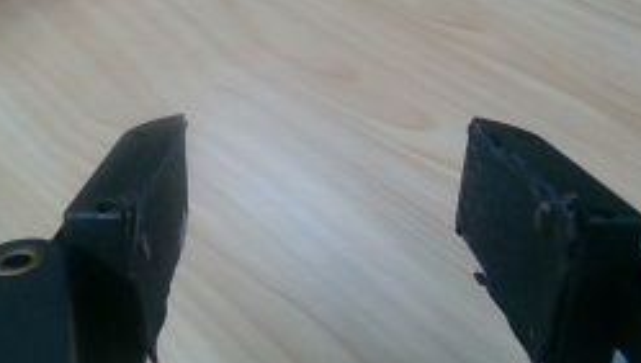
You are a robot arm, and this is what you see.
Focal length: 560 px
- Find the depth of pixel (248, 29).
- 27.4 cm
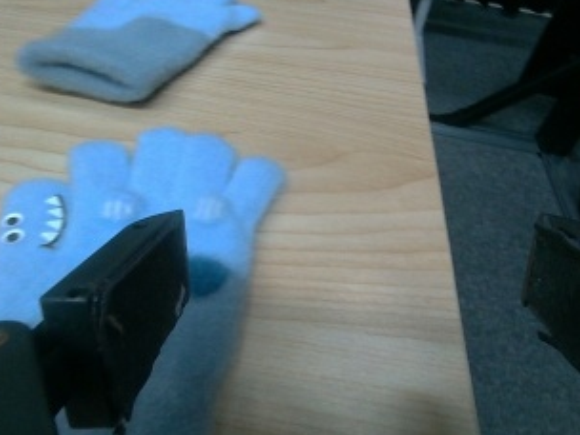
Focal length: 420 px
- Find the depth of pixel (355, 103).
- 20.3 cm
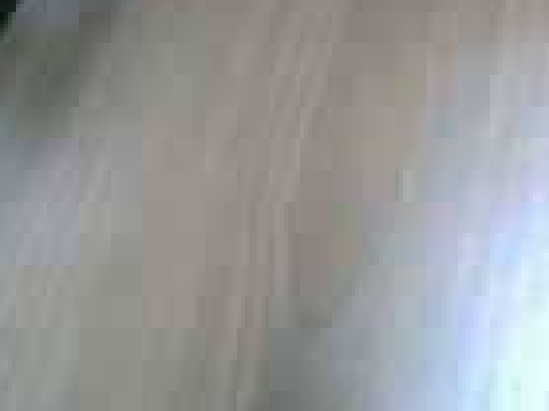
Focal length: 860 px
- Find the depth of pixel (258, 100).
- 19.6 cm
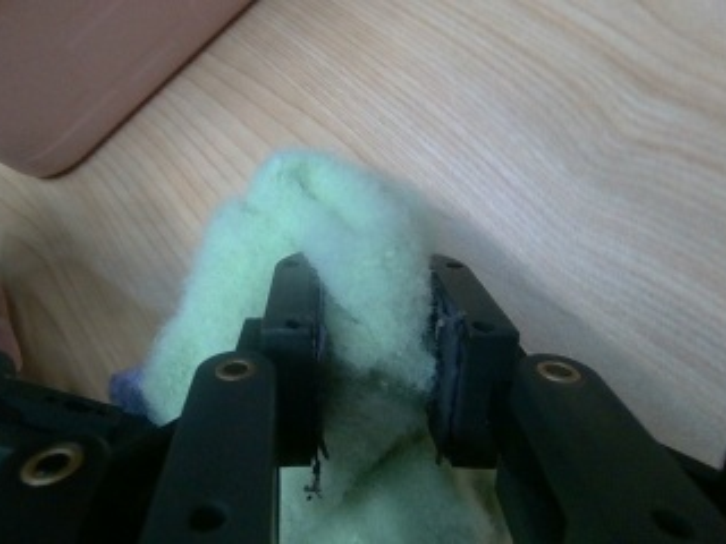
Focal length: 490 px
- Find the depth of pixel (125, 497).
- 5.8 cm
